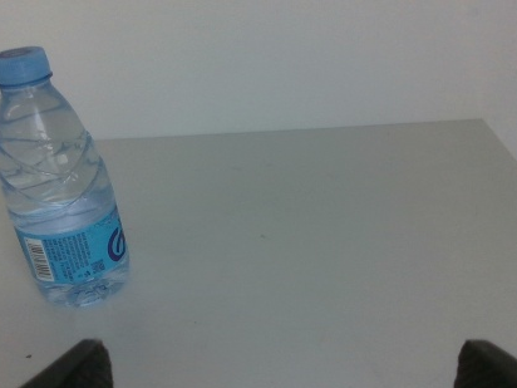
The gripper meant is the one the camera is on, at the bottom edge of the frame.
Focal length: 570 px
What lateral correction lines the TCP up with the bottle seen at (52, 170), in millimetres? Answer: About 126 millimetres to the left, I think.
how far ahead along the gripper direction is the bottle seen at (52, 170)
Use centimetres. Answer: Roughly 22.5 centimetres.
